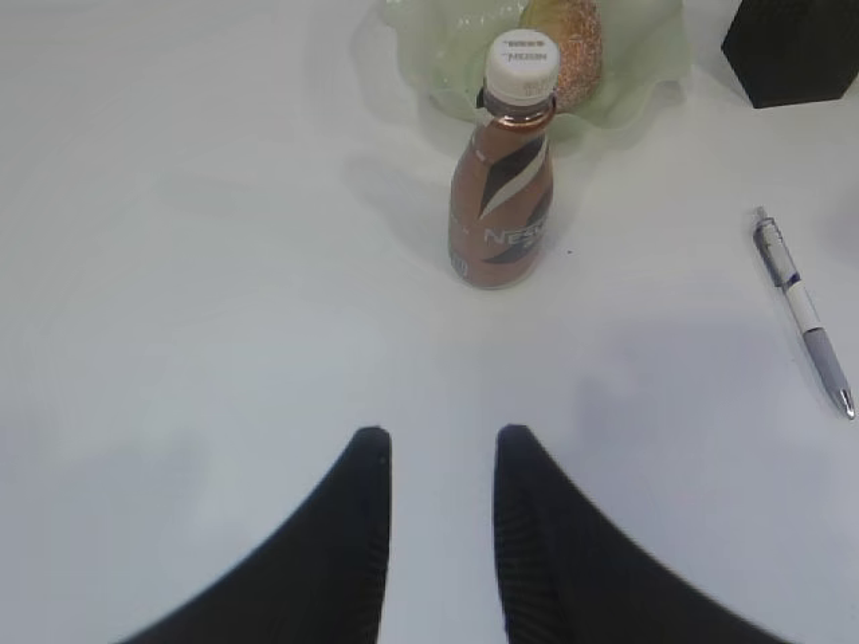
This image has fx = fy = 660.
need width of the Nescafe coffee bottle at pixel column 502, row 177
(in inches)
It's about 1.8 in across.
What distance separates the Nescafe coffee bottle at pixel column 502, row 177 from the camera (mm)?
It's roughly 336 mm from the lens.
